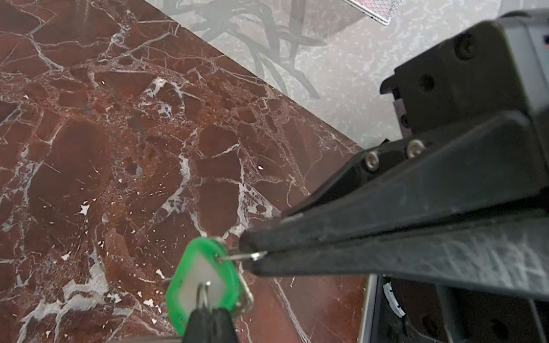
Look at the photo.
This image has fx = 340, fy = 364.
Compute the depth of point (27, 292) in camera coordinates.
Approximately 26.9 cm.
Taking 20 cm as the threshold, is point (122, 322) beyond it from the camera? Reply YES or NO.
YES.
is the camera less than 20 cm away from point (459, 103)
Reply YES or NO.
YES.
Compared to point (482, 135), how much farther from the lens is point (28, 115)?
Approximately 25.4 cm.
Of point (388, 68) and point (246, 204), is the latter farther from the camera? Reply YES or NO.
NO.
